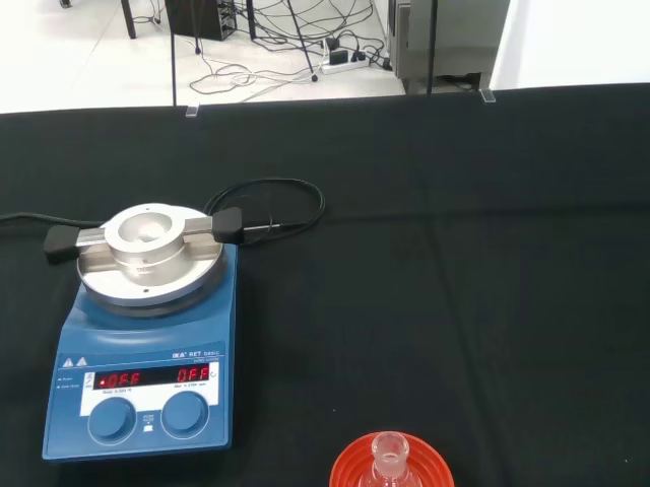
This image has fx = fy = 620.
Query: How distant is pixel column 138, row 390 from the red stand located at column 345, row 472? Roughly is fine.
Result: Roughly 8 inches.
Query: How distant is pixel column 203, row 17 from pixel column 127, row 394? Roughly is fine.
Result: Roughly 108 inches.
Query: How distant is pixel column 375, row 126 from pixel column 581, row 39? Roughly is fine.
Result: Roughly 45 inches.
